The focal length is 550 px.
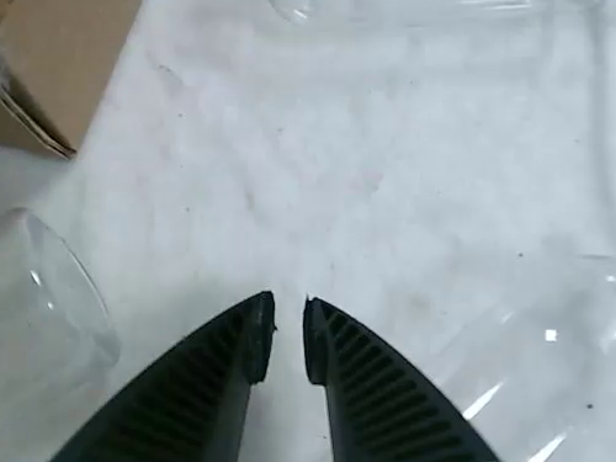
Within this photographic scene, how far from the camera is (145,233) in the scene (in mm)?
186

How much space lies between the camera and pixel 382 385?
106 mm

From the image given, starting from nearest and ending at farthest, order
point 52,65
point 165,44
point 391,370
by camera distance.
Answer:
point 391,370
point 52,65
point 165,44

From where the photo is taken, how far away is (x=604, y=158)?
0.208 meters

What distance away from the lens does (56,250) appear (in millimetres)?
177

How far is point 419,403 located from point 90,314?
0.113 metres

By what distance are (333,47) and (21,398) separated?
0.161 metres

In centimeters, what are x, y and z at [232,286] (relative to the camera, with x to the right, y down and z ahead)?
(-2.5, 1.8, 18.2)

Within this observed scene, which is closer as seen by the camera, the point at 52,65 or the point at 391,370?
the point at 391,370

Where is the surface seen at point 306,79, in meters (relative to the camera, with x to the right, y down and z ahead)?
(-0.001, -0.057, 0.210)

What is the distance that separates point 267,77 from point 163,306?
3.65 inches

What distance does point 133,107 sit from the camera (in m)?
0.201

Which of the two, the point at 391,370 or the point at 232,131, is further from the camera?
the point at 232,131

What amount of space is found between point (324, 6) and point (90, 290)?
0.138 m

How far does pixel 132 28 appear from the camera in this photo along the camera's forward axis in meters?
0.211

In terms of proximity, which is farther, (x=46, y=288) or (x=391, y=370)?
(x=46, y=288)

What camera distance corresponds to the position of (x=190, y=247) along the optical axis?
186 millimetres

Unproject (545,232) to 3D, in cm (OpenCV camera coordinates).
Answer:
(8.5, 0.0, 19.8)

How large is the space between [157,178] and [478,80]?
12.7 centimetres

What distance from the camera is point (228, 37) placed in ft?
0.701

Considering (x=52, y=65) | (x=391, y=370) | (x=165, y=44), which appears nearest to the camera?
(x=391, y=370)

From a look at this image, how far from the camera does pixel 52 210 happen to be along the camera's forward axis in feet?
0.607

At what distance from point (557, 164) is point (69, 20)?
0.556 ft
